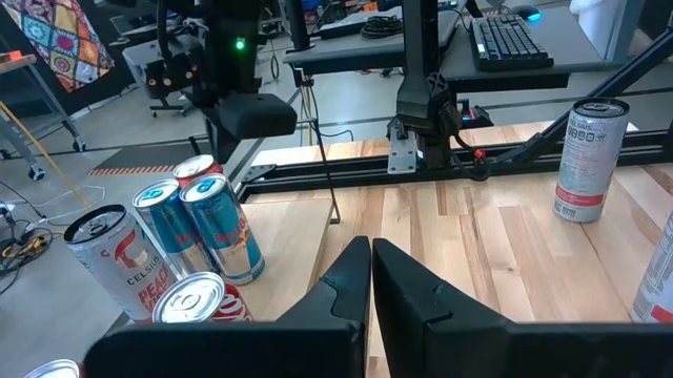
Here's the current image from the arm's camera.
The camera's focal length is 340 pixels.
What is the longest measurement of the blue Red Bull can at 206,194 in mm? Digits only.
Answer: 141
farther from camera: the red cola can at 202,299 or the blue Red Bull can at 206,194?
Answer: blue Red Bull can
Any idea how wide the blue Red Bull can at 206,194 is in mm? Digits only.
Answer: 53
